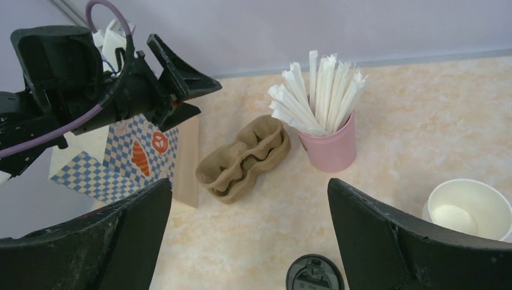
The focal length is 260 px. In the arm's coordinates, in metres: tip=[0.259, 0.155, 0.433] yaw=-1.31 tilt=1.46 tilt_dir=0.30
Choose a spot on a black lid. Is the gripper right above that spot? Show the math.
Black lid: at (313, 272)
Going straight down, the gripper lands at: (325, 267)
Offset right in the picture ≈ -0.019 m
Offset up in the picture ≈ -0.004 m
Picture right, in the arm's axes = (cos(yaw), sin(yaw)) = (cos(-1.31), sin(-1.31)) = (0.258, -0.966)
Picture up, in the arm's axes = (-sin(yaw), cos(yaw)) = (0.966, 0.258)
Move = offset right × picture right + offset up × picture up = -0.019 × (0.258, -0.966) + (-0.004) × (0.966, 0.258) = (-0.009, 0.017) m
New position = tip + move = (0.259, 0.155) + (-0.009, 0.017) = (0.250, 0.172) m
Distance to move = √((-0.009)² + 0.017²) = 0.019 m
Lined up (within 0.02 m)? 0.019 < 0.02, so yes
